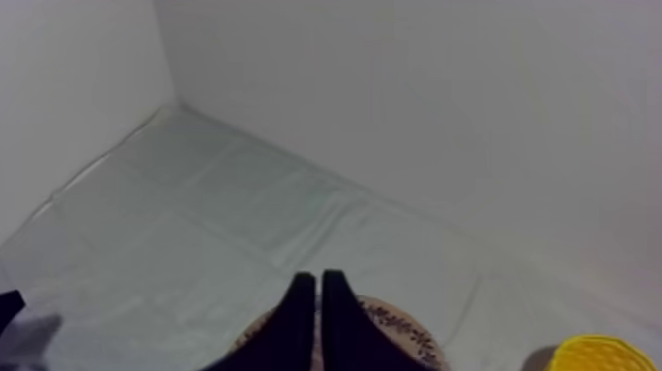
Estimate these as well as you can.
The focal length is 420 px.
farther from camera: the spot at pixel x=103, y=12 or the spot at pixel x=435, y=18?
The spot at pixel x=103, y=12
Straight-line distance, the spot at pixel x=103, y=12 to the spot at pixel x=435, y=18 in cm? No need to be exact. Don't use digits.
Fifty-nine centimetres
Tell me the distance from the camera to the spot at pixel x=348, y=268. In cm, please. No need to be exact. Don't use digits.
Sixty-one centimetres
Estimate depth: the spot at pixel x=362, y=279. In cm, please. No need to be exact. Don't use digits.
Fifty-nine centimetres
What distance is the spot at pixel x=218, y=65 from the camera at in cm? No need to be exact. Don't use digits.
Seventy-three centimetres
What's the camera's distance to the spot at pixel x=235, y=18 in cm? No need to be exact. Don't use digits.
Sixty-four centimetres
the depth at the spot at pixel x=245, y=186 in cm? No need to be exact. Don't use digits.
Seventy-two centimetres
